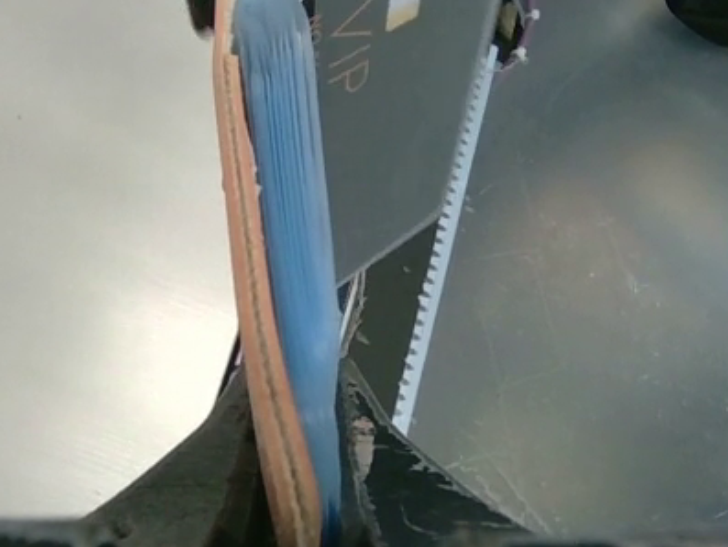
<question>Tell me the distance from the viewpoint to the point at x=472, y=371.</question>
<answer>Depth: 56.8 centimeters.</answer>
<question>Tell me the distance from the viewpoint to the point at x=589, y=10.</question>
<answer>Depth: 72.2 centimeters.</answer>
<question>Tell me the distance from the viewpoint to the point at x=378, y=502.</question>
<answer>Depth: 8.3 centimeters.</answer>
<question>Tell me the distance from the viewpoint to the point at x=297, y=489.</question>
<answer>Depth: 9.3 centimeters.</answer>
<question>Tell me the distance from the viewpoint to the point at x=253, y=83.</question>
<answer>Depth: 9.4 centimeters.</answer>
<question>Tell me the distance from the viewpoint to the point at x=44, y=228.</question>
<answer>Depth: 45.5 centimeters.</answer>
